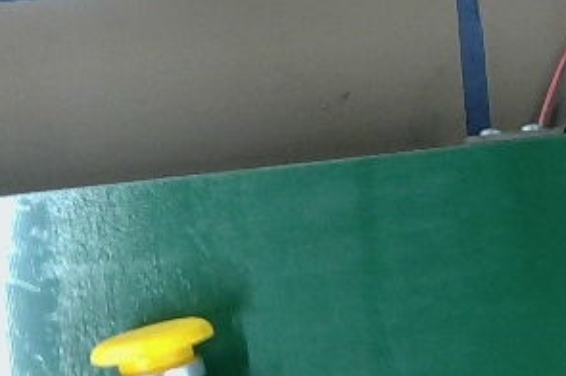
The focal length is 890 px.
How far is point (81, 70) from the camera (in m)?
0.374
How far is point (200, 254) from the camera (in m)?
0.305
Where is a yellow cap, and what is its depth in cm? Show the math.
Position in the image: (150, 350)
Endpoints: (95, 364), (211, 335)
Size in the image = √((211 - 95)² + (364 - 335)²) = 120 px
Physical size ≈ 3.8 cm
Distance = focal length × physical size / size in the image = 890 × 3.8 / 120 = 28.2 cm
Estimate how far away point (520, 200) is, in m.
0.305
